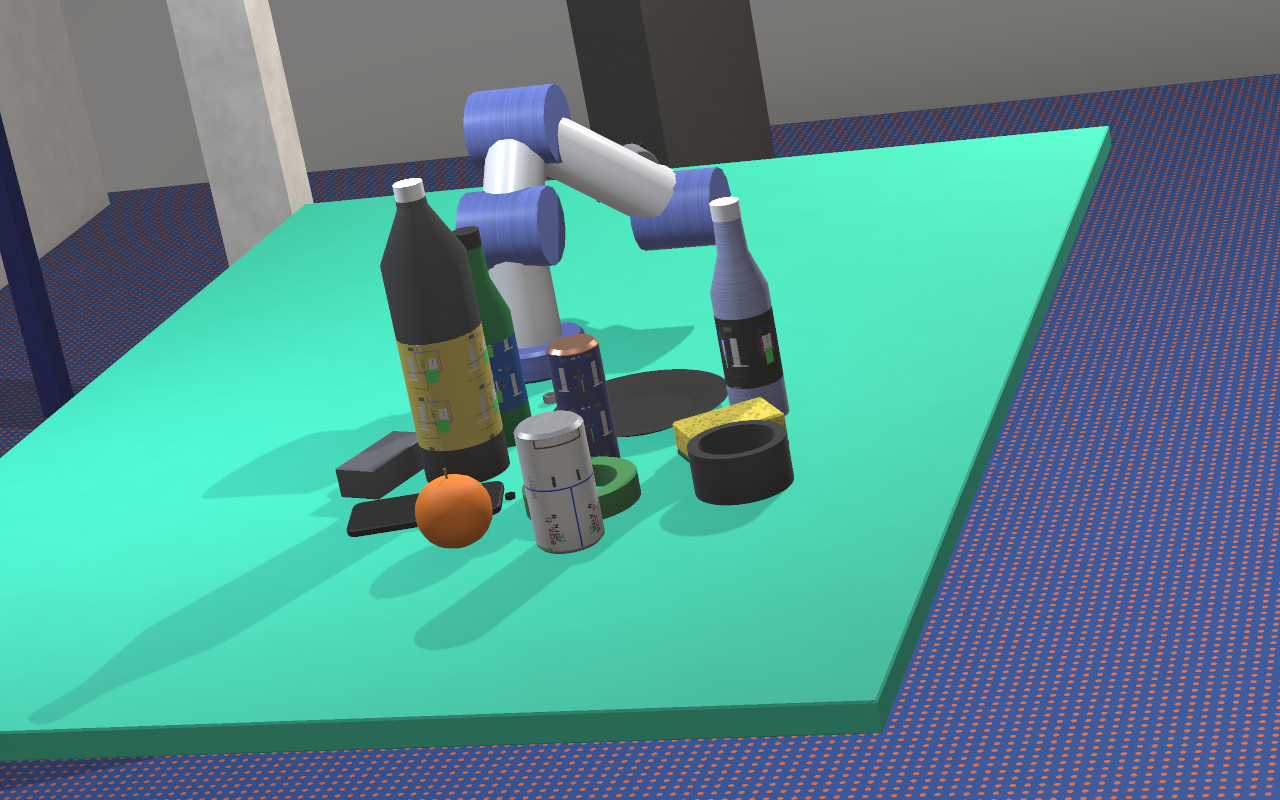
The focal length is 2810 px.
- distance between the point at (x=720, y=187) and the can at (x=584, y=389) (m): 0.5
- distance from camera to the block at (x=381, y=467) (m): 2.9
- the point at (x=423, y=686) camera range (m): 2.4
- distance from the point at (x=515, y=276) to the bottle at (x=441, y=342) (m): 0.3
- the bottle at (x=441, y=342) z distance from camera (m): 2.8
